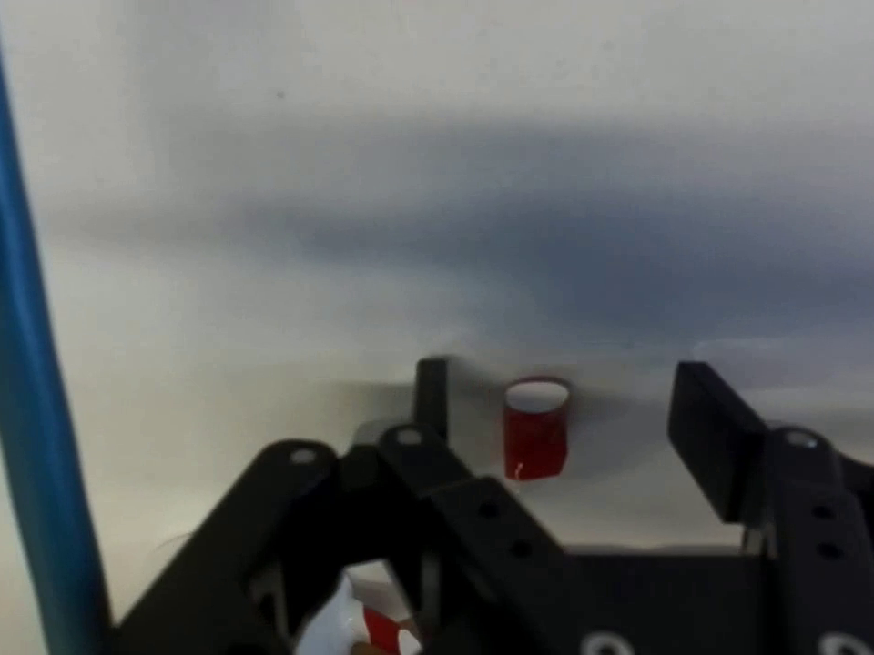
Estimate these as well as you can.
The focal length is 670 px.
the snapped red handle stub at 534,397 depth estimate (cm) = 17.8
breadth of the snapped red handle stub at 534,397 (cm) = 1.7
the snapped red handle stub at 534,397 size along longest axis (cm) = 2.8
